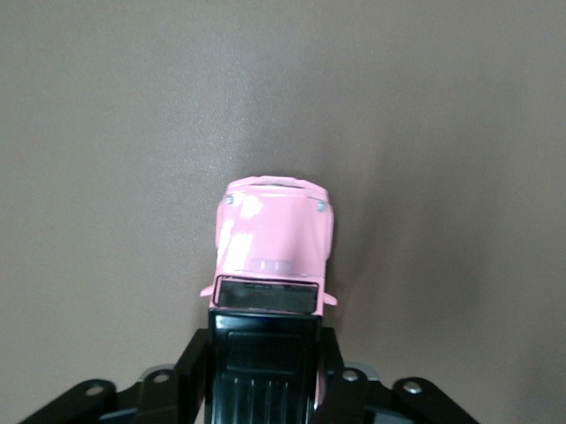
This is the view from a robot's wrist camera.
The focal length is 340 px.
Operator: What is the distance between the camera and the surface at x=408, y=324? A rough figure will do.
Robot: 17 centimeters.
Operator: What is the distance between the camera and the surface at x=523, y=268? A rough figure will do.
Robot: 17 centimeters.
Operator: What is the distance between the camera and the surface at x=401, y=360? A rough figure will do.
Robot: 17 centimeters.
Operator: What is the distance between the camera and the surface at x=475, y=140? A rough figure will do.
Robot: 16 centimeters.
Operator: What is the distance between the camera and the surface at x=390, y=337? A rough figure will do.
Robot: 17 centimeters.
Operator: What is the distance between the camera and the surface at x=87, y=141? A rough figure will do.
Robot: 16 centimeters.
